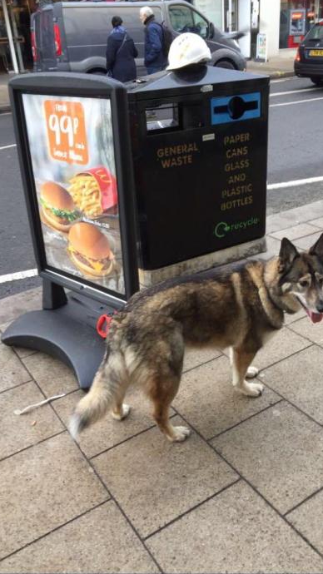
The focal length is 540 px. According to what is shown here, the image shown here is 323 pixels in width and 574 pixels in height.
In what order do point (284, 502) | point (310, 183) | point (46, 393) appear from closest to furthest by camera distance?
point (284, 502)
point (46, 393)
point (310, 183)

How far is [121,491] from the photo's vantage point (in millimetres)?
2787

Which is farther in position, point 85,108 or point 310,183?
point 310,183

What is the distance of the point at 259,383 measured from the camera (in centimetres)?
351

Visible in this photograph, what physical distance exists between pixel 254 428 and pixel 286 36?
23902mm

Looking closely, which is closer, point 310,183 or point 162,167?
point 162,167

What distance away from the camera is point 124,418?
330 cm

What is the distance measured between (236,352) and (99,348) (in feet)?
3.18

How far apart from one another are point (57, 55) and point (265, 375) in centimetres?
1137

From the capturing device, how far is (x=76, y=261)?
3.65 metres

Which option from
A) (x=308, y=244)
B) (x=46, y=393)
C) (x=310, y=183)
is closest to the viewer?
(x=46, y=393)

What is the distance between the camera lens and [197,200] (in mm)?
3797

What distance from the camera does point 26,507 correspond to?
2730mm

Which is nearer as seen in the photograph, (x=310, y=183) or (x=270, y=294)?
(x=270, y=294)

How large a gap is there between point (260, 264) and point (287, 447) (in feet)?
3.49

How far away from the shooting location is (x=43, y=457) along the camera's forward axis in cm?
303

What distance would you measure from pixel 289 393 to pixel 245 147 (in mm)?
1789

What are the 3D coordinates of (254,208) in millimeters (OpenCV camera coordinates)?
(730, -619, 4182)

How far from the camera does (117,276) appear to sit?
338 cm

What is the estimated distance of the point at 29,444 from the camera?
313 centimetres

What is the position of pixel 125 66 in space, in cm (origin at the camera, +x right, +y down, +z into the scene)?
(-76, -462, 1120)

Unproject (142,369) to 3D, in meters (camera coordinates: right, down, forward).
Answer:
(-0.10, 0.42, 2.78)

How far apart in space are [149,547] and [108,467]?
1.83ft
